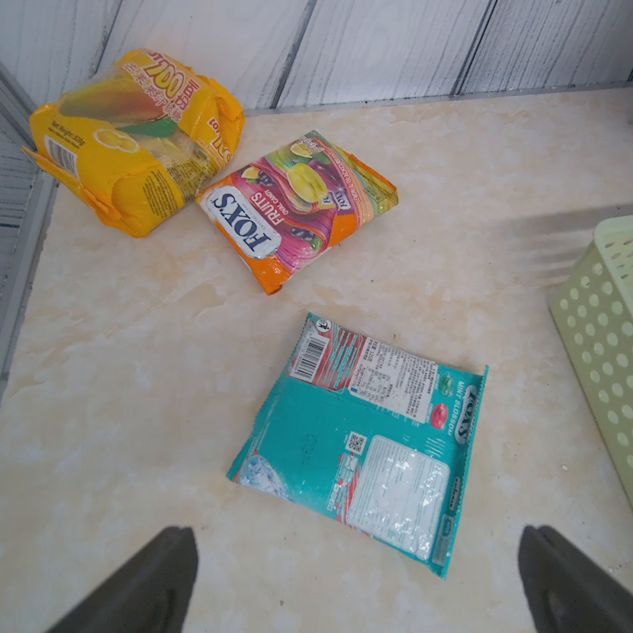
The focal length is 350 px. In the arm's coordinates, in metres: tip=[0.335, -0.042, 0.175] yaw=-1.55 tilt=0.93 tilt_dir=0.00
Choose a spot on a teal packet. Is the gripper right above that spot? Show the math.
Teal packet: pixel (357, 447)
Going straight down, the gripper lands at: (342, 528)
Offset right in the picture ≈ 0.011 m
Offset up in the picture ≈ 0.049 m
Picture right, in the arm's axes = (cos(yaw), sin(yaw)) = (cos(-1.55), sin(-1.55)) = (0.021, -1.000)
Picture up, in the arm's axes = (-sin(yaw), cos(yaw)) = (1.000, 0.021)
Move = offset right × picture right + offset up × picture up = 0.011 × (0.021, -1.000) + 0.049 × (1.000, 0.021) = (0.049, -0.010) m
Target = tip + move = (0.335, -0.042) + (0.049, -0.010) = (0.384, -0.052) m
Distance to move = √(0.049² + (-0.010)²) = 0.050 m
Lined up (within 0.02 m)? 0.050 ≥ 0.02, so no
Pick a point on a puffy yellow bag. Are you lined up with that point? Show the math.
Puffy yellow bag: pixel (136, 137)
Going straight down, the gripper lands at: (342, 528)
Offset right in the picture ≈ -0.187 m
Offset up in the picture ≈ 0.295 m
Picture right, in the arm's axes = (cos(yaw), sin(yaw)) = (cos(-1.55), sin(-1.55)) = (0.021, -1.000)
Picture up, in the arm's axes = (-sin(yaw), cos(yaw)) = (1.000, 0.021)
Move = offset right × picture right + offset up × picture up = -0.187 × (0.021, -1.000) + 0.295 × (1.000, 0.021) = (0.291, 0.193) m
Target = tip + move = (0.335, -0.042) + (0.291, 0.193) = (0.626, 0.151) m
Distance to move = √(0.291² + 0.193²) = 0.349 m
Lined up (within 0.02 m)? 0.349 ≥ 0.02, so no
